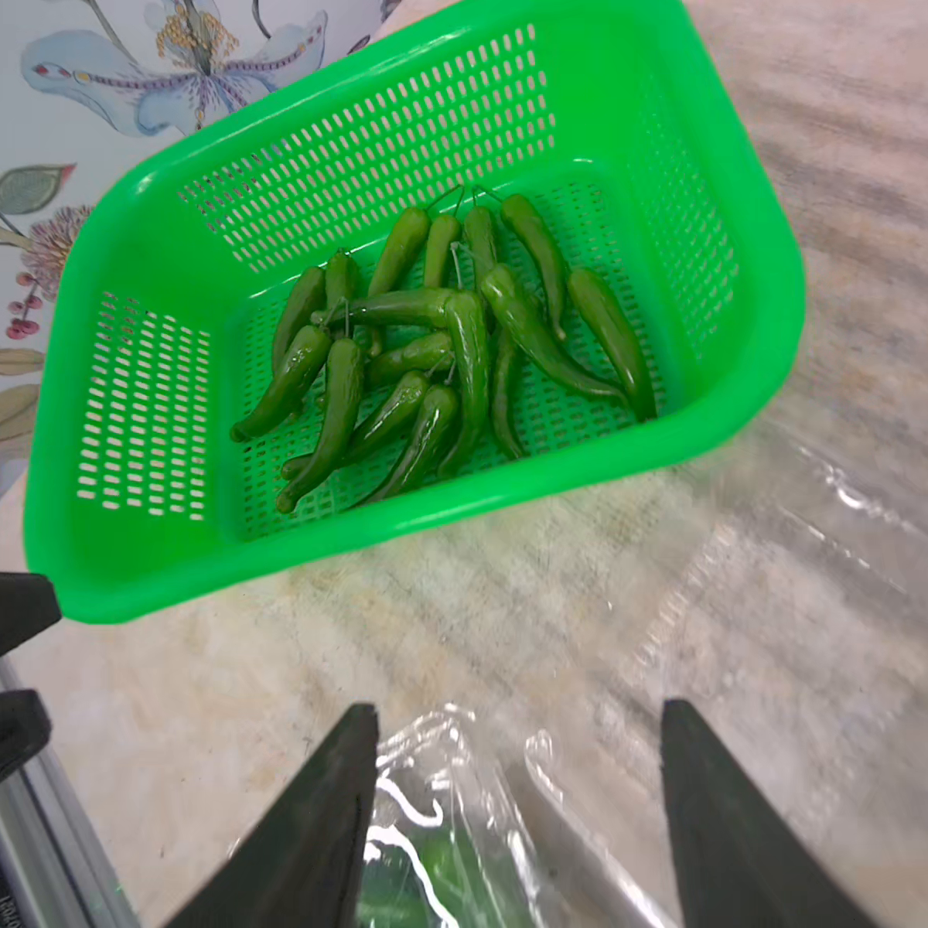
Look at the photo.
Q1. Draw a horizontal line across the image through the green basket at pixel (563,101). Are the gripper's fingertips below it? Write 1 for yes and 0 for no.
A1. 1.

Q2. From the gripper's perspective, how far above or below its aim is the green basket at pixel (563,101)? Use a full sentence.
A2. The gripper-frame vertical offset from the gripper line to the green basket comes out to 12.0 cm up.

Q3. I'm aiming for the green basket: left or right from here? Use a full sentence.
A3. In the photo, the green basket is found to the right of the gripper.

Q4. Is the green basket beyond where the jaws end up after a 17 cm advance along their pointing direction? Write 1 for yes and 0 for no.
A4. 1

